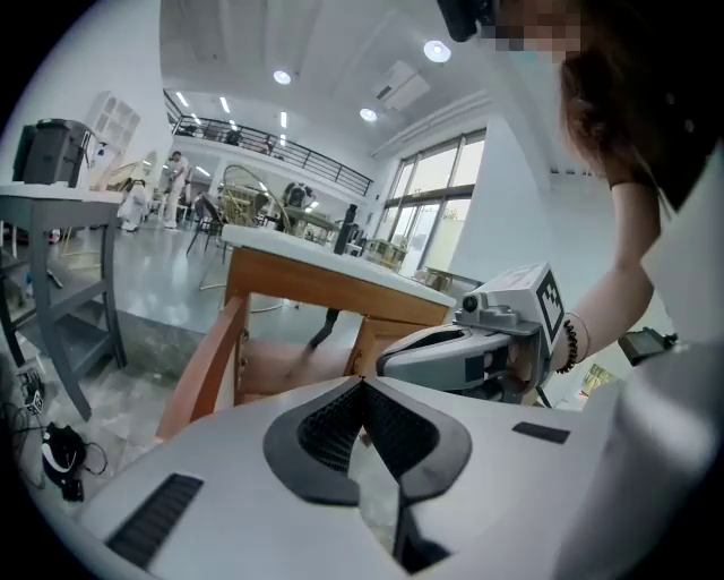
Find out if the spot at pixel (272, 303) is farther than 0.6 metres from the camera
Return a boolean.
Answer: True
